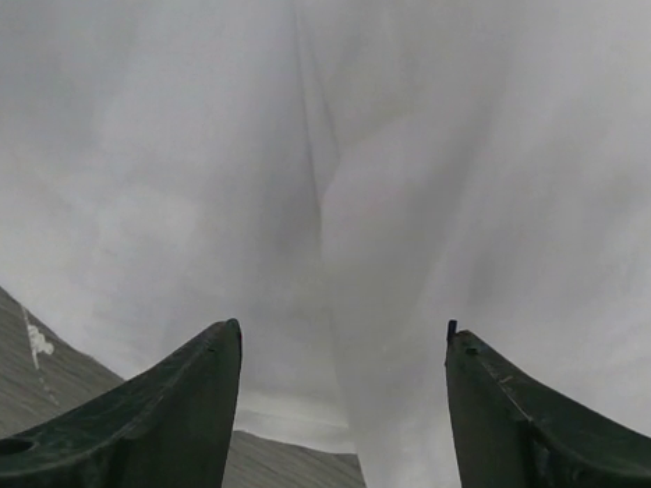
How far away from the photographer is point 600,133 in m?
0.149

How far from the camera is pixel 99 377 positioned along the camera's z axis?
0.196 meters

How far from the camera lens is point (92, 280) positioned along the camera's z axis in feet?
0.620

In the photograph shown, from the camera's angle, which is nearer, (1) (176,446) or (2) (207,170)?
(1) (176,446)

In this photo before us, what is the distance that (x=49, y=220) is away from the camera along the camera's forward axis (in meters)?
0.189

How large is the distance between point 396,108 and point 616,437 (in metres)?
0.104

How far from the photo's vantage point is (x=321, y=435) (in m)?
0.181

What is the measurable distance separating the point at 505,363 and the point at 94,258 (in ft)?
0.425

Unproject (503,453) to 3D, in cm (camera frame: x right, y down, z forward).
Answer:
(2.8, 3.3, 9.1)

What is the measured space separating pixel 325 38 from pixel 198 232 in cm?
6.5

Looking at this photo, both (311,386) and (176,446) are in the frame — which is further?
(311,386)

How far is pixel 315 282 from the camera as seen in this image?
173 mm

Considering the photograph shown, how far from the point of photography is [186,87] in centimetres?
17.1

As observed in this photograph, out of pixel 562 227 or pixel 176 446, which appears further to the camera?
pixel 562 227

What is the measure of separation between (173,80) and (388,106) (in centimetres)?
6.0

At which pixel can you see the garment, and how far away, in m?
(343, 338), 0.172 m

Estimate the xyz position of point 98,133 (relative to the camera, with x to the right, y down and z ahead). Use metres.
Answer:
(-0.066, -0.032, 0.180)

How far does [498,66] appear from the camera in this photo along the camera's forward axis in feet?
0.495
